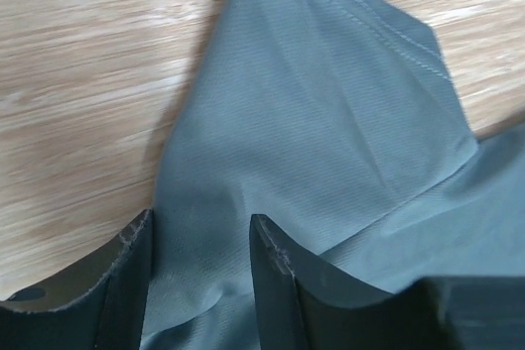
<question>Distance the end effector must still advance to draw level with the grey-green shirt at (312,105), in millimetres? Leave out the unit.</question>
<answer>42</answer>
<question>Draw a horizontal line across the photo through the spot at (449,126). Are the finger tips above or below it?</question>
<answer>below</answer>
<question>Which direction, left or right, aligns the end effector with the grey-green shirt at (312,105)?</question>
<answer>right</answer>
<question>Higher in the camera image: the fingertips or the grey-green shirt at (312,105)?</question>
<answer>the grey-green shirt at (312,105)</answer>
